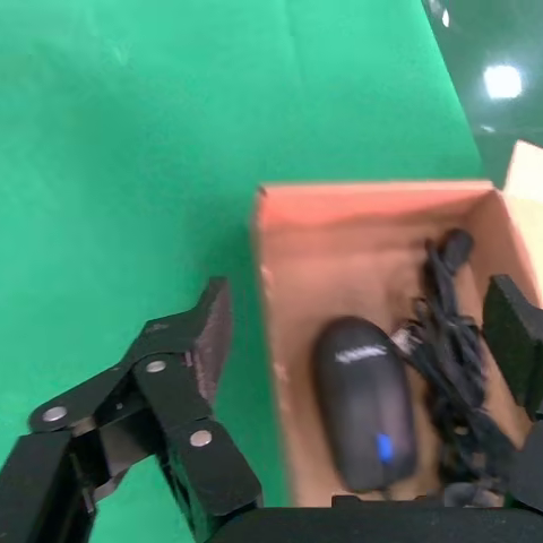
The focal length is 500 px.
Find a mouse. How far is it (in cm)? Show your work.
Pixel: (361, 385)
Endpoints: (348, 315), (382, 488)
Span in the image = sqrt((382 - 348)**2 + (488 - 315)**2) = 176 px
True span ~ 10.3 cm
Distance = focal length * true span / span in the image = 500 * 10.3 / 176 = 29.3 cm
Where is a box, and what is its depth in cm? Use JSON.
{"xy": [325, 283], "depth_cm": 33.6}
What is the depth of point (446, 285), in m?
0.339
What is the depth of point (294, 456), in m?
0.288
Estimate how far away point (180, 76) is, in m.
0.376
